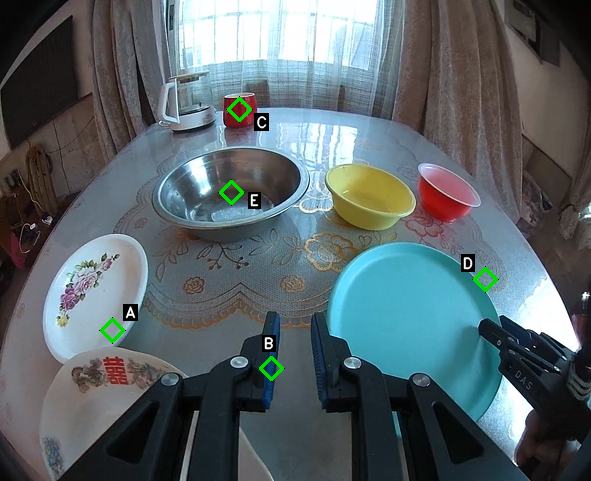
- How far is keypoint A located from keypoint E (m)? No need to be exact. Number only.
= 0.22
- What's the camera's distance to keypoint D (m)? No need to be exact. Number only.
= 0.22
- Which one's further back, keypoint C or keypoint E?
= keypoint C
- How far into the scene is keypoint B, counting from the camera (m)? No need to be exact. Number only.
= 0.08
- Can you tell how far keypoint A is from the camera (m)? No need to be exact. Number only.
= 0.15
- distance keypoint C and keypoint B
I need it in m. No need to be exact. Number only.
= 0.56
